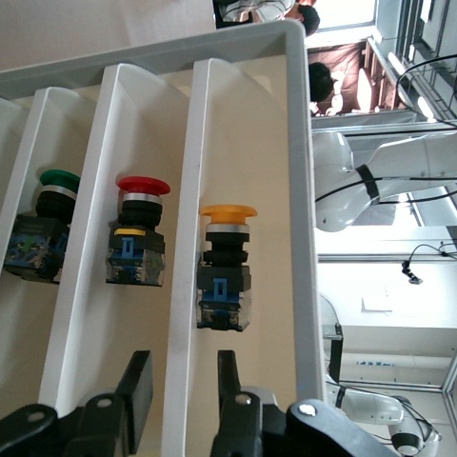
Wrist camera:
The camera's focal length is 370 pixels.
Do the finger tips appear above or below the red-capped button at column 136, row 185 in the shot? Below.
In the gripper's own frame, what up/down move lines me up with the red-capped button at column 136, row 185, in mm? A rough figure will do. Up 87 millimetres.
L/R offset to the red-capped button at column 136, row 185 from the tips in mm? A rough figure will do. Left 40 millimetres.
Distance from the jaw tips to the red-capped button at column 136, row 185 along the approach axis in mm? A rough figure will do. About 99 millimetres.
